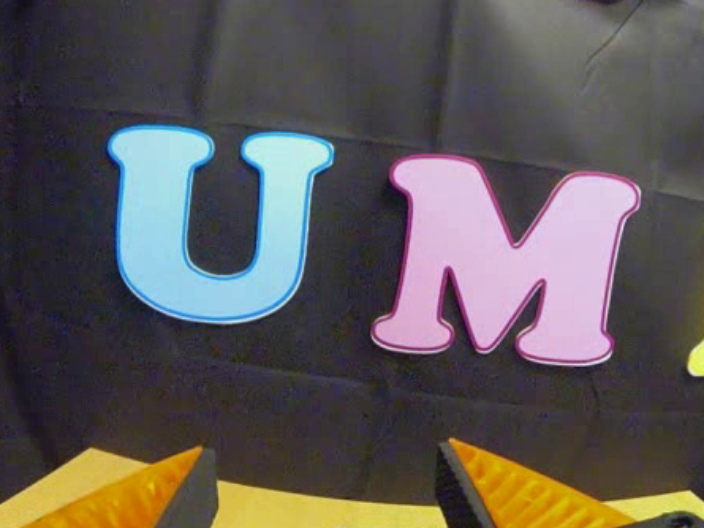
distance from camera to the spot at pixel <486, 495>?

roughly 11.2 centimetres

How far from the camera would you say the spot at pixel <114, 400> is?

roughly 76.7 centimetres

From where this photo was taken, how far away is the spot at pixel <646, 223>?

roughly 64.5 centimetres

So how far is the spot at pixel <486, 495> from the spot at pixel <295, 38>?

roughly 70.7 centimetres

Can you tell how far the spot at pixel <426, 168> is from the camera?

roughly 66.1 centimetres

